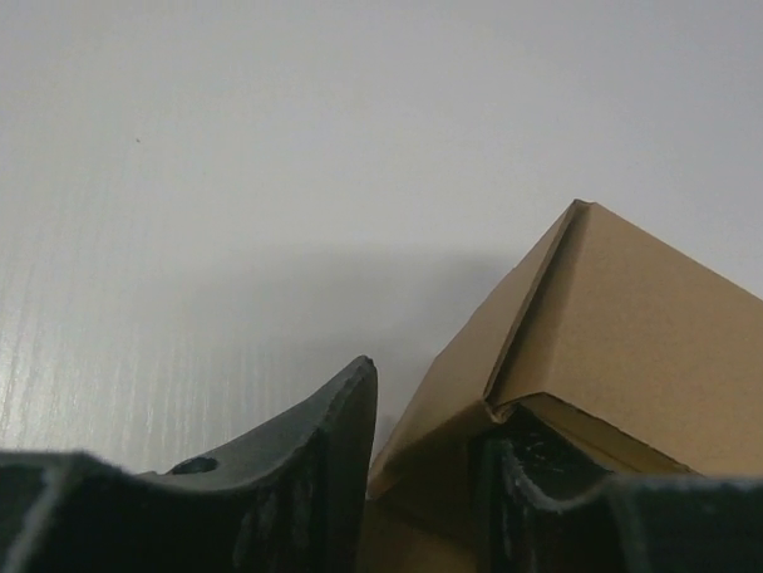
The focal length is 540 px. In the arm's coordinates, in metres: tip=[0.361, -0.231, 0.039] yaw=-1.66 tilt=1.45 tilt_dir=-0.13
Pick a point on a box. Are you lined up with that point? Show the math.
Box: at (689, 365)
Spot straight below the gripper: (391, 404)
Error right in the image ~ 0.038 m
Error up in the image ~ -0.018 m, ignoring height (the point only appears above the landing spot because of the viewpoint)
Image right, in the arm's axes = (cos(yaw), sin(yaw)) = (cos(-1.66), sin(-1.66)) = (-0.089, -0.996)
Image up, in the arm's axes = (-sin(yaw), cos(yaw)) = (0.996, -0.089)
Move = error right * image right + error up * image up = 0.038 * (-0.089, -0.996) + (-0.018) * (0.996, -0.089) = (-0.021, -0.036) m
Target = tip + move = (0.361, -0.231) + (-0.021, -0.036) = (0.340, -0.267) m
Distance to move = sqrt((-0.021)**2 + (-0.036)**2) = 0.042 m
Lined up (within 0.02 m)? 0.042 >= 0.02, so no
